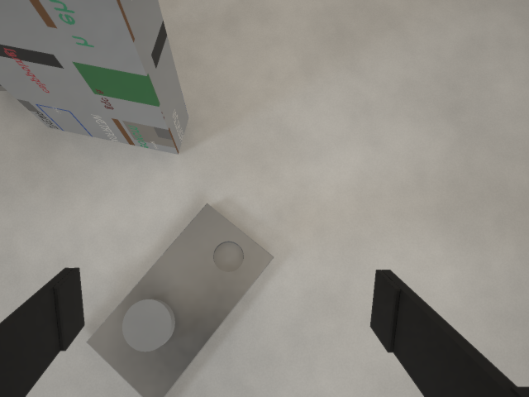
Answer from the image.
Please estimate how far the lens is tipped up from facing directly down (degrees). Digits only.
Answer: 17
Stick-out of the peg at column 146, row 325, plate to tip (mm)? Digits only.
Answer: 10
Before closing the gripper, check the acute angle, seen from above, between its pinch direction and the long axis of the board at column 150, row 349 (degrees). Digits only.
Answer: 51
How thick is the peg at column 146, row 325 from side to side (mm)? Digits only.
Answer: 23
